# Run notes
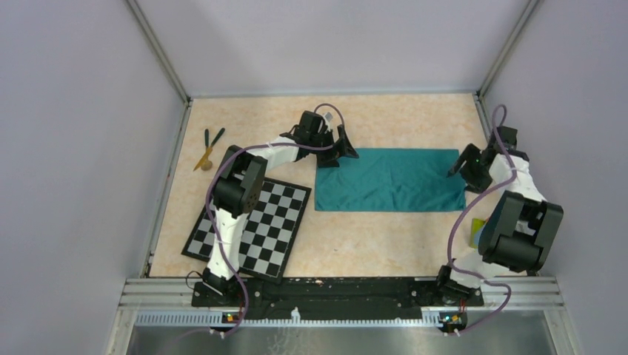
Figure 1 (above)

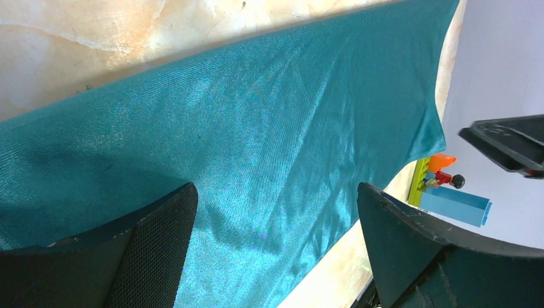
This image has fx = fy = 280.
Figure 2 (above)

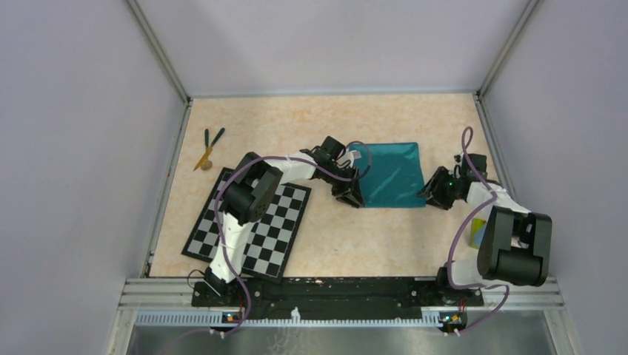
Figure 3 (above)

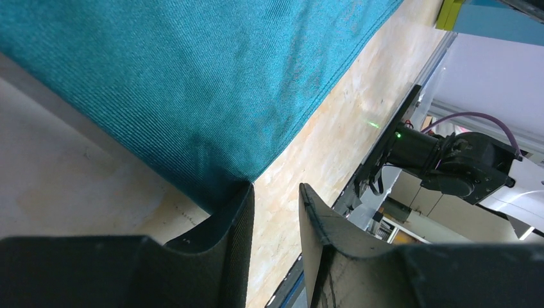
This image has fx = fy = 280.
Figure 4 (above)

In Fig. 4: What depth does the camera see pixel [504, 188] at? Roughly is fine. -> Approx. 33 cm.
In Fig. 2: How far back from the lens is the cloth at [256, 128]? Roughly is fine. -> Approx. 18 cm.
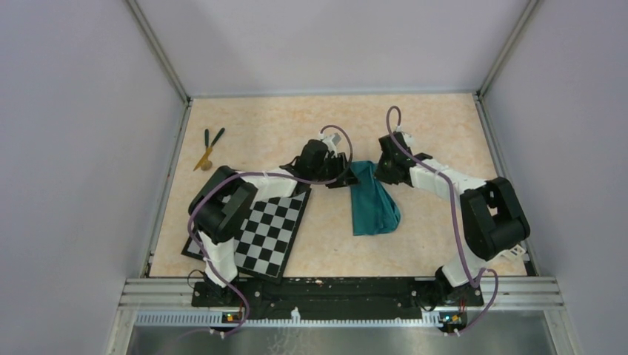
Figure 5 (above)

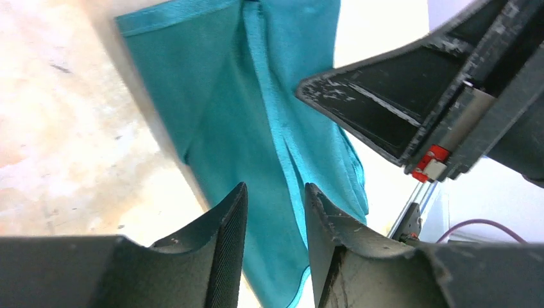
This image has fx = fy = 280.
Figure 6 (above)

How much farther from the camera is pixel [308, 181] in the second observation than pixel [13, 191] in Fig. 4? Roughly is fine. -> 18 cm.
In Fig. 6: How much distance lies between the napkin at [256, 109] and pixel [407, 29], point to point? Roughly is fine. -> Approx. 33 cm.
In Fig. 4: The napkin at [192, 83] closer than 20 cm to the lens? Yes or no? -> Yes.
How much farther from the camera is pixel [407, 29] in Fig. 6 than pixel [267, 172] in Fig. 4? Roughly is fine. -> 24 cm.
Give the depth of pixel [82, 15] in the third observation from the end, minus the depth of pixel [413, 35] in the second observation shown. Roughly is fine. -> -26 cm.
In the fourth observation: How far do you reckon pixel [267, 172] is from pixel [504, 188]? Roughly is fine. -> Approx. 33 cm.
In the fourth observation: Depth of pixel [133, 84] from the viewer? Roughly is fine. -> Approx. 7 cm.
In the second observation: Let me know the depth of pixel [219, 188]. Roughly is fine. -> Approx. 17 cm.
